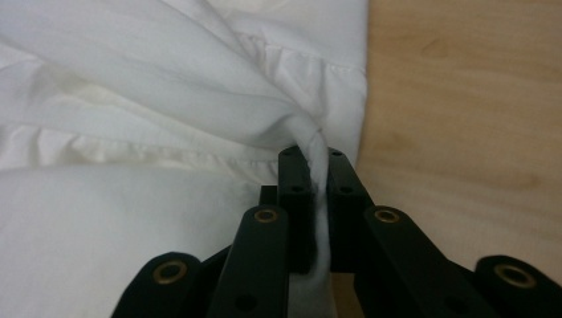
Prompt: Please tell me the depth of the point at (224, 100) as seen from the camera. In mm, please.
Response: 114mm.

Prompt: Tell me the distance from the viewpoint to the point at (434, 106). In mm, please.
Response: 125mm from the camera.

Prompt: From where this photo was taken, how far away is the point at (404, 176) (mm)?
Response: I'd estimate 113mm.

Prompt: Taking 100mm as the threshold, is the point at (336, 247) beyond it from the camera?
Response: No

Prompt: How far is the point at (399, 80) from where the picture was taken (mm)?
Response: 134mm, roughly.

